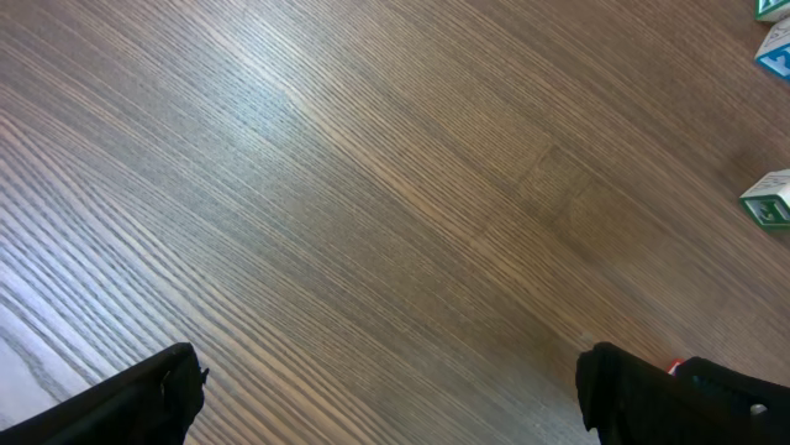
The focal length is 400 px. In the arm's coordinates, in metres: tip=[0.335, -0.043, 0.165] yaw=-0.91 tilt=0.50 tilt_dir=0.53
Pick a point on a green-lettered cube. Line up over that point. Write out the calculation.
Green-lettered cube: at (767, 198)
Spot straight below the gripper: (376, 282)
Gap right in the picture: about 0.265 m
Gap up in the picture: about 0.061 m
Picture right, in the arm's axes = (cos(yaw), sin(yaw)) = (cos(-0.91), sin(-0.91)) = (0.614, -0.790)
Picture up, in the arm's axes = (-sin(yaw), cos(yaw)) = (0.790, 0.614)
Move = gap right * picture right + gap up * picture up = 0.265 * (0.614, -0.790) + 0.061 * (0.790, 0.614) = (0.211, -0.172) m
Target = tip + move = (0.335, -0.043) + (0.211, -0.172) = (0.546, -0.215) m
Distance to move = sqrt(0.211^2 + (-0.172)^2) = 0.272 m
Lined up before moving (within 0.02 m)? 0.272 >= 0.02, so no
